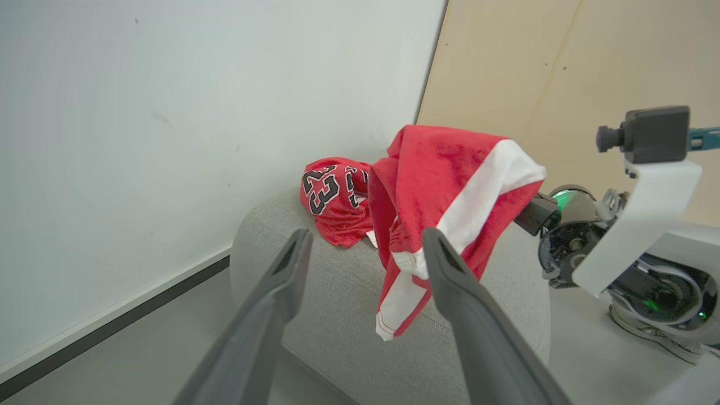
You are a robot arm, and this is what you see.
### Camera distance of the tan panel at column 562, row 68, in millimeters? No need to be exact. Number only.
1190

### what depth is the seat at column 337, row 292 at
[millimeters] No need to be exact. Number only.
410

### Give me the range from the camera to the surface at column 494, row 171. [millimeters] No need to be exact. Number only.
181

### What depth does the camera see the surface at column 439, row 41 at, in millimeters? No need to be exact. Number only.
1399

